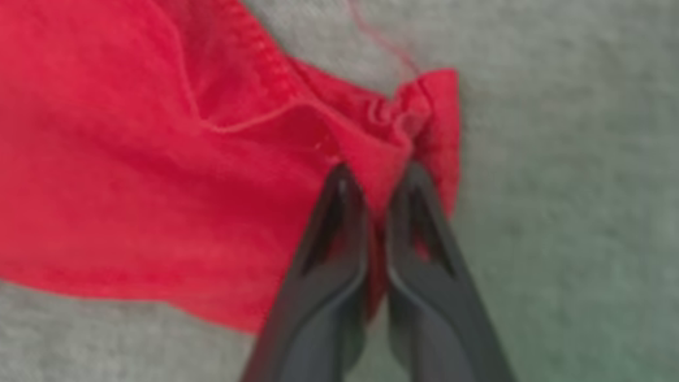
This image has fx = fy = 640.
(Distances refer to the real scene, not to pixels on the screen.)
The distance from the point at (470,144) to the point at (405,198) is 2.1 cm.
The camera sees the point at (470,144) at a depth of 10.4 cm.
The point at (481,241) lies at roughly 10.3 cm from the camera.
